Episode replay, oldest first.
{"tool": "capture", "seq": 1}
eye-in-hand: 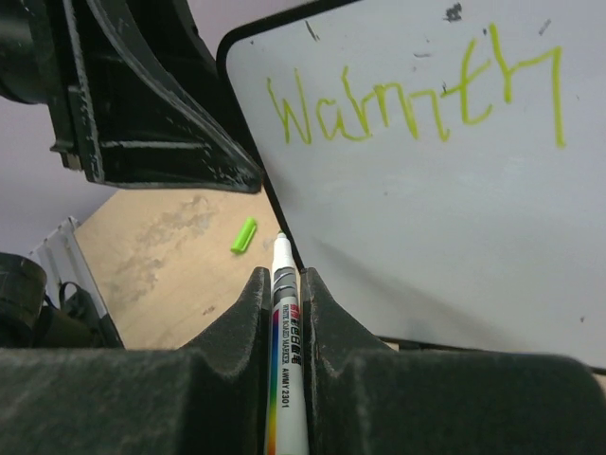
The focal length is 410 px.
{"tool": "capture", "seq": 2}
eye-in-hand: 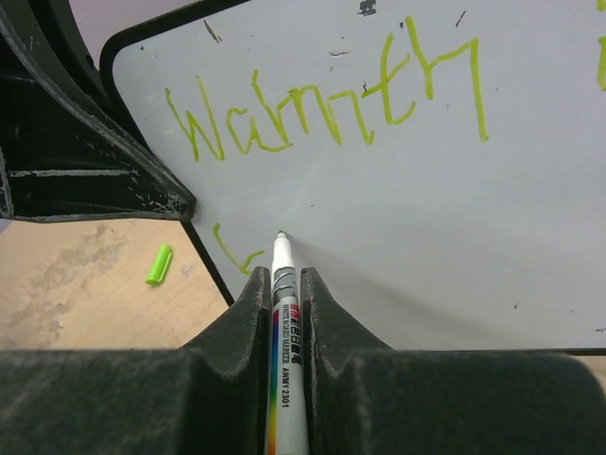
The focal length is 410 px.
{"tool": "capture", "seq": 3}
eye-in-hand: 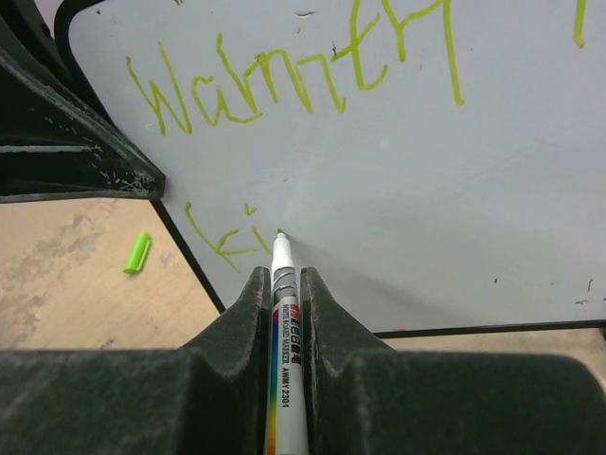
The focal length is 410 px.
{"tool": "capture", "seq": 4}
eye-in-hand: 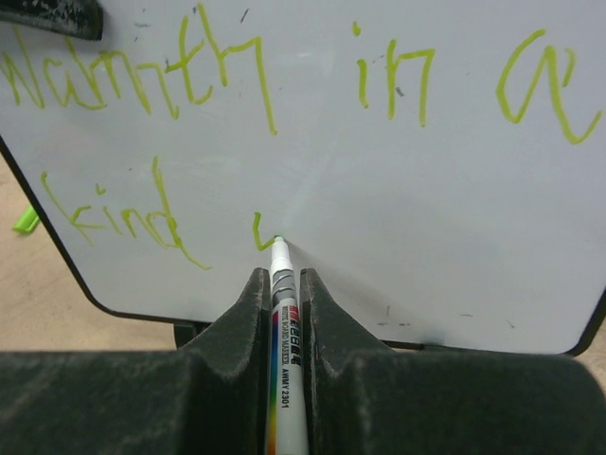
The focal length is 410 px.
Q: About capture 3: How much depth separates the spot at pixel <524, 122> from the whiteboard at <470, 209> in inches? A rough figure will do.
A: 1
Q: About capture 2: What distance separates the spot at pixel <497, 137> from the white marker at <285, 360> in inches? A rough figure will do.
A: 5
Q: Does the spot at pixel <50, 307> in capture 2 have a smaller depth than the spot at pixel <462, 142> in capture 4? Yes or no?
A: No.
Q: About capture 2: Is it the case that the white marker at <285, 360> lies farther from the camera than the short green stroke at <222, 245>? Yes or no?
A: No.
